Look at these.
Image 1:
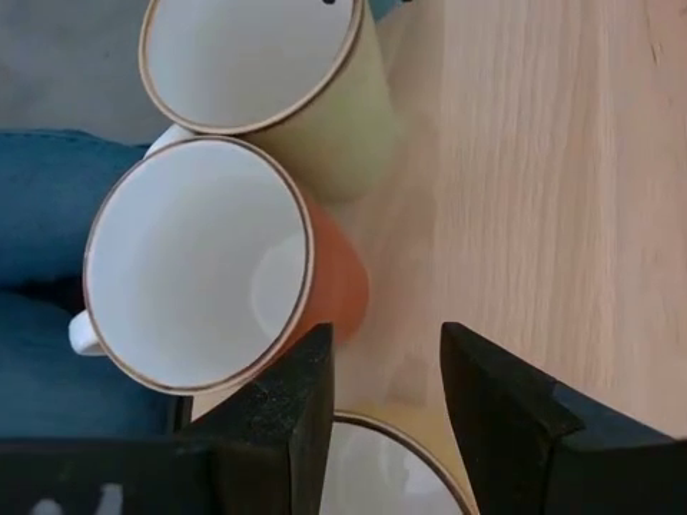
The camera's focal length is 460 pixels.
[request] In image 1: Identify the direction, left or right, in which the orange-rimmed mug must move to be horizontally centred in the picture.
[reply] Right.
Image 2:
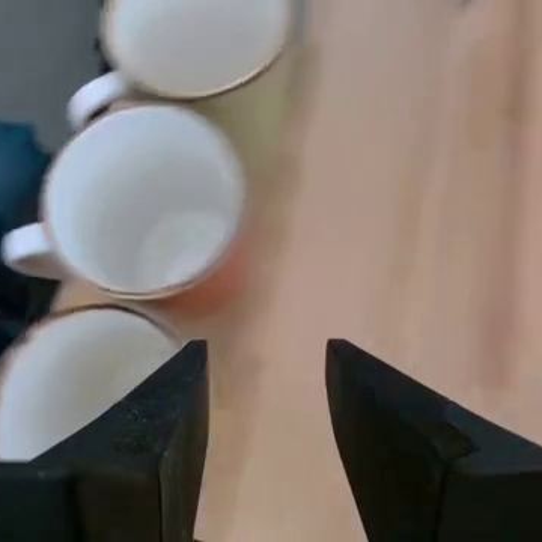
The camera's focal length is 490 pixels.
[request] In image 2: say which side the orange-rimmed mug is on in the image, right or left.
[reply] Left.
